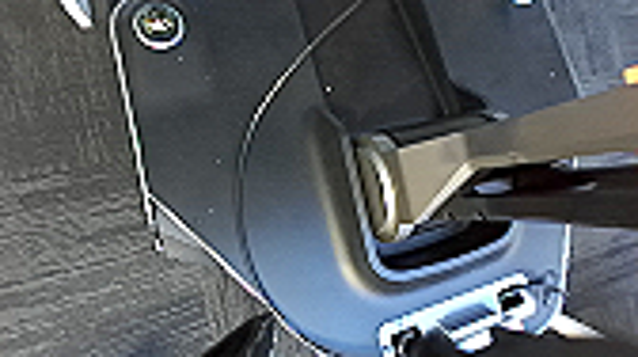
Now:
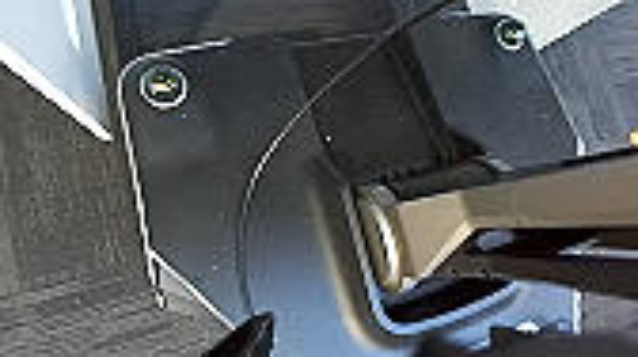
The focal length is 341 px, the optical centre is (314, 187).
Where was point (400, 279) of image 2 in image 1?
[396, 226]
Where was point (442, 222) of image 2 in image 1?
[442, 164]
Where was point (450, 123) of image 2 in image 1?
[453, 77]
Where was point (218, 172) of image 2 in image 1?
[216, 117]
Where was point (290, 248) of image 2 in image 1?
[288, 196]
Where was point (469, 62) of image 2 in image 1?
[477, 14]
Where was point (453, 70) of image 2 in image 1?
[460, 21]
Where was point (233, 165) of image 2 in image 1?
[231, 110]
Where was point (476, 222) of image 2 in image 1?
[476, 162]
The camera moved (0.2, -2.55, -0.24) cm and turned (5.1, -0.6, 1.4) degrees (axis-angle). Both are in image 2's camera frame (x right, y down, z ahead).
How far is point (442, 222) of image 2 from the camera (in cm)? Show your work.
Match in image 1: (442, 164)
Lens distortion: small
Corrected for the turn = (442, 164) rotated by (-5.1, 0.6, -1.4) degrees = (446, 191)
Shift in y = 191 - 222 = -31 px
Pixels from centre = 191 - 187 = 4 px
Depth = (focal length · move down - pixels from centre · move ahead) / shift = (341 · (-2.55) - 4 · (-0.24)) / (-31) = (-869.55 - (-0.96)) / (-31) = -868.59 / (-31) = 28.0 cm
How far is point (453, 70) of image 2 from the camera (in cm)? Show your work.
Match in image 1: (460, 21)
Lens distortion: small
Corrected for the turn = (460, 21) rotated by (-5.1, 0.6, -1.4) degrees = (455, 53)
Shift in y = 53 - 70 = -17 px
Pixels from centre = 53 - 187 = -134 px
Depth = (focal length · move down - pixels from centre · move ahead) / shift = (341 · (-2.55) - (-134) · (-0.24)) / (-17) = (-869.55 - 32.16) / (-17) = -901.71 / (-17) = 53.0 cm
